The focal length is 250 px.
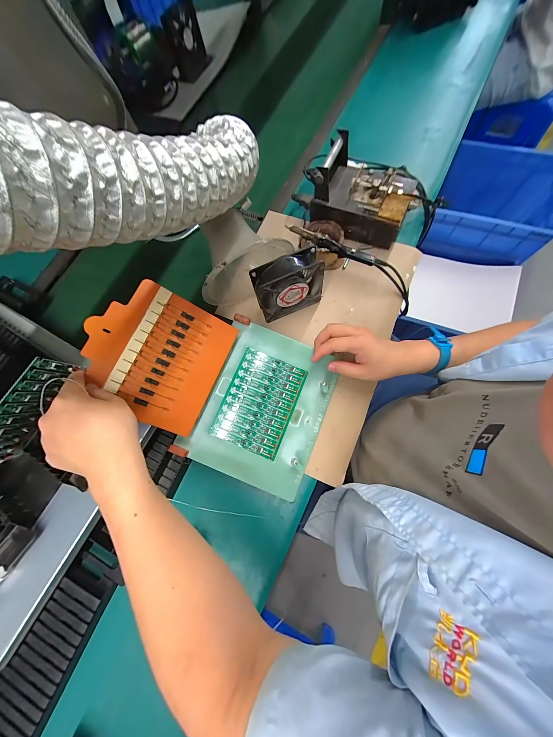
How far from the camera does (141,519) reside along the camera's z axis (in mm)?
248

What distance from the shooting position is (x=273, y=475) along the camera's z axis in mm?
411

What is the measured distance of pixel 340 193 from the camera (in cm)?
49.3

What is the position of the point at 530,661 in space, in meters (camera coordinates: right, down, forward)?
(0.126, 0.146, 0.123)

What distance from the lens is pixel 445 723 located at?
0.459 feet

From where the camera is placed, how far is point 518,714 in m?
0.126

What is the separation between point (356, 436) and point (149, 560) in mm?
335

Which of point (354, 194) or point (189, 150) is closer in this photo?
point (189, 150)

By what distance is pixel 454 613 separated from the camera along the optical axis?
0.173 meters

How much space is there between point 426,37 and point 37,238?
110.5 cm

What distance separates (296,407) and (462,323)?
109.9cm

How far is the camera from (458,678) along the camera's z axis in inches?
5.96

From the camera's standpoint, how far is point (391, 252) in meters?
0.511

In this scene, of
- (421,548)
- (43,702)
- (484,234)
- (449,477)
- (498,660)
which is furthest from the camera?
(484,234)

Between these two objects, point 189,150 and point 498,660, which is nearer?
point 498,660

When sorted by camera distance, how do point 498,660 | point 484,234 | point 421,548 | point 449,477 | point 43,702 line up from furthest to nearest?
point 484,234, point 43,702, point 449,477, point 421,548, point 498,660

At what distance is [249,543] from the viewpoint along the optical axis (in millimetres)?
408

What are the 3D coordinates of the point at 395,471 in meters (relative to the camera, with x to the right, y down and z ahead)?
(0.150, 0.131, 0.315)

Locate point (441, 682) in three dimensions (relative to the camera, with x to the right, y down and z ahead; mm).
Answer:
(105, 200, 158)

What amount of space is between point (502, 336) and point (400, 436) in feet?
0.787

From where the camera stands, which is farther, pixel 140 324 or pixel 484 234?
pixel 484 234

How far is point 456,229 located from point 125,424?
50.56 inches

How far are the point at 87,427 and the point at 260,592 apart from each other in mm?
339
